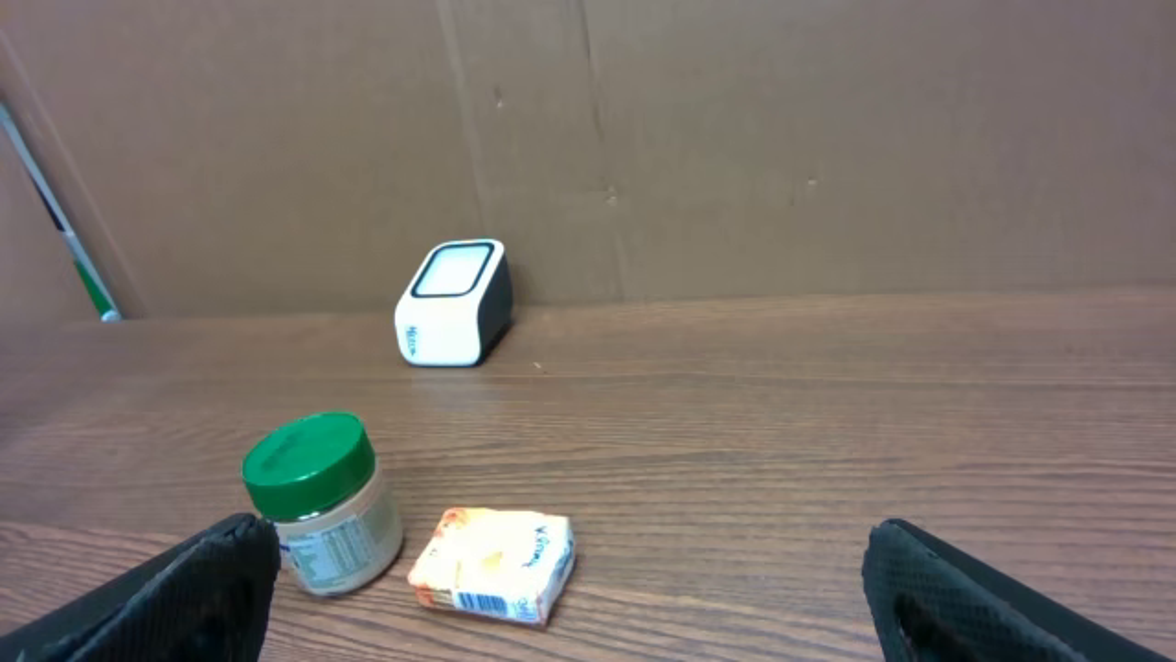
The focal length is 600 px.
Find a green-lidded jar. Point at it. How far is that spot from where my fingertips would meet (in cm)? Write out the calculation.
Where the fingertips would meet: at (581, 547), depth ≈ 9.5 cm
Green-lidded jar: at (316, 484), depth ≈ 30.6 cm
Forward = object depth - fingertip depth = 30.6 - 9.5 = 21.1 cm
Right of the fingertips ≈ -13.7 cm
Down from the fingertips ≈ 4.5 cm
Total distance = sqrt(forward^2 + right^2 + down^2) = sqrt(21.1^2 + (-13.7)^2 + 4.5^2) = 25.6 cm
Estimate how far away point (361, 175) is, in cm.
69.3
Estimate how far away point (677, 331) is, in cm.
57.4
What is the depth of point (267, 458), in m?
0.323
